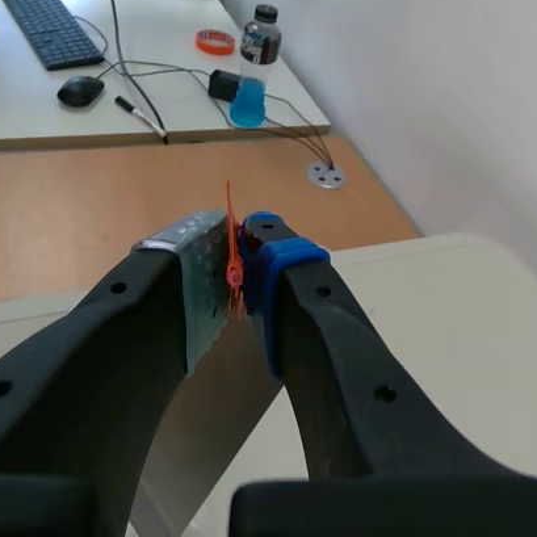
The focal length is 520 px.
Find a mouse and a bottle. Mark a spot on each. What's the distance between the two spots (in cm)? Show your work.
Mouse: at (78, 91), depth ~ 89.7 cm
Bottle: at (254, 70), depth ~ 91.8 cm
Gap in the image plane ~ 31.0 cm
Depth gap = 91.8 - 89.7 = 2.1 cm
Total distance = sqrt(gap in the image plane**2 + depth gap**2) = sqrt(31.0**2 + 2.1**2) = 31.1 cm
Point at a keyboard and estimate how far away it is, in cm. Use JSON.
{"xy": [49, 24], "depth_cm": 105.8}
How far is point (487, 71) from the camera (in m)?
0.701
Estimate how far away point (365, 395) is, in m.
0.065
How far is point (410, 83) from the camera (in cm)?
84.6
